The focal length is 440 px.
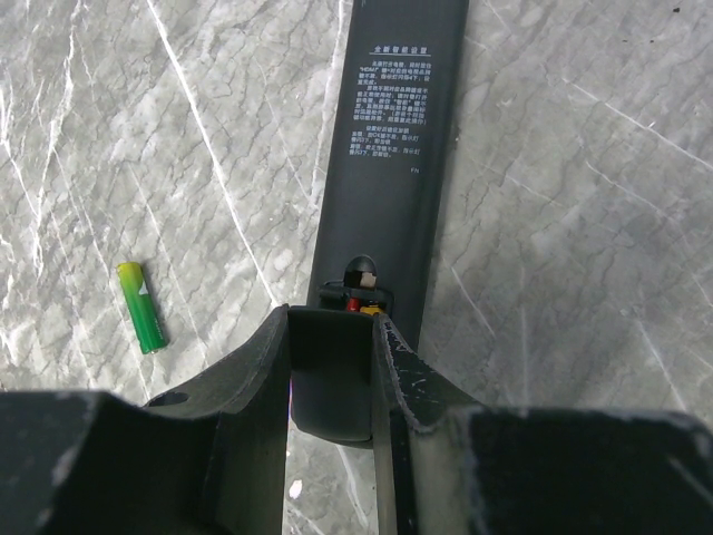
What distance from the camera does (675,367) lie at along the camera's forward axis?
0.156m

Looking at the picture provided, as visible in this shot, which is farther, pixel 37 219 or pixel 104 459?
pixel 37 219

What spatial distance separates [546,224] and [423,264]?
0.165 feet

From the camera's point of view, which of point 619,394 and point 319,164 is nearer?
point 619,394

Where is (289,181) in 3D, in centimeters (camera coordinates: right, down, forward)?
(-2.9, -4.0, 19.4)

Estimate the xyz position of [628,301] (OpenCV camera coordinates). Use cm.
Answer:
(10.2, 1.2, 16.1)

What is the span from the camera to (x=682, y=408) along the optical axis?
0.155m

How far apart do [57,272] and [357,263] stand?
0.162m

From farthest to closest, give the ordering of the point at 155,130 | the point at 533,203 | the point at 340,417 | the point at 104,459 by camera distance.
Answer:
the point at 155,130
the point at 533,203
the point at 340,417
the point at 104,459

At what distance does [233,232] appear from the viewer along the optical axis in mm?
199

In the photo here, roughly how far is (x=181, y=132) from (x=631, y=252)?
20.1cm

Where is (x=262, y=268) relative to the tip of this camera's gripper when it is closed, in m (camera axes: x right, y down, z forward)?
(-0.035, -0.019, 0.045)

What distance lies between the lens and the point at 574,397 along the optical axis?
0.163 meters

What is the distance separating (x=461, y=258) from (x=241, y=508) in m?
0.127

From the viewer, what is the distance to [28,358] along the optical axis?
0.222 m

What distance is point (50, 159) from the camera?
0.225 metres

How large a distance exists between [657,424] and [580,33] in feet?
0.604

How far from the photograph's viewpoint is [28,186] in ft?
0.747

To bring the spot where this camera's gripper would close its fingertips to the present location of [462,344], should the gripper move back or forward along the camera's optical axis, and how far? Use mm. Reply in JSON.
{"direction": "forward", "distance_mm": 24}

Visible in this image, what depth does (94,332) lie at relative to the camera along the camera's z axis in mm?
213

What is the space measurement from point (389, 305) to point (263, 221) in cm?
7.2

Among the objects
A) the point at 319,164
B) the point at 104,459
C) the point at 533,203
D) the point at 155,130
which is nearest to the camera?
the point at 104,459

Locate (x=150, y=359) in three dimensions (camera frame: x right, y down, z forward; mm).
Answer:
(-97, 42, 205)

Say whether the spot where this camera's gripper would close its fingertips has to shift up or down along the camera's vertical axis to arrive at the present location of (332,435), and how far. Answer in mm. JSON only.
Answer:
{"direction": "down", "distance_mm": 40}

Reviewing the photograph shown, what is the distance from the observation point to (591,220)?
0.165 meters

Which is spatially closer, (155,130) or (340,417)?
(340,417)

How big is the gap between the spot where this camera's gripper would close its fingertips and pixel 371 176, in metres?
0.059
